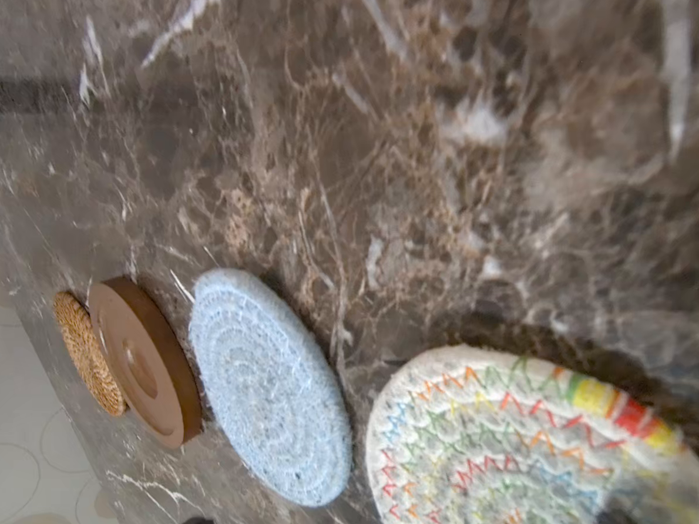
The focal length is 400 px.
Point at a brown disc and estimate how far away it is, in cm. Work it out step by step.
Pixel: (144, 354)
Edge pixels: (107, 281), (187, 440)
Apparent size = √((187 - 107)² + (440 - 281)²) = 178 px
True size ≈ 9.9 cm
Depth = focal length × true size / apparent size = 400 × 9.9 / 178 = 22.2 cm
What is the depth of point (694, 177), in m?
0.07
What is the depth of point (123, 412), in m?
0.33
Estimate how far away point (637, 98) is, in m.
0.07
